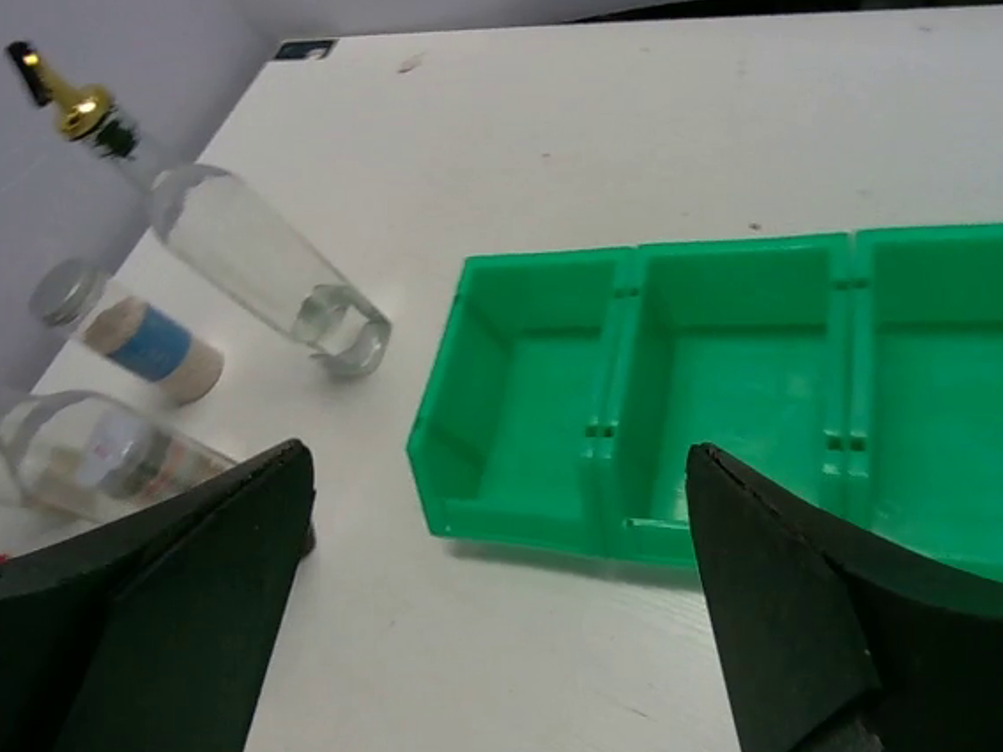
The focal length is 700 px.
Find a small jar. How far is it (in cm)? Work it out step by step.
Location: (78, 299)
Endpoints: (111, 360), (146, 300)
Size in the image = sqrt((146 - 111)**2 + (360 - 300)**2) = 69 px
Physical size ~ 5.7 cm
Distance = focal length * physical size / size in the image = 700 * 5.7 / 69 = 57.8 cm
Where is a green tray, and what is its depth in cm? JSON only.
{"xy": [901, 374], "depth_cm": 39.9}
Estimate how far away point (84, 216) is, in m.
0.803
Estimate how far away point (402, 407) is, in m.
0.539
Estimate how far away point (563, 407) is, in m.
0.478
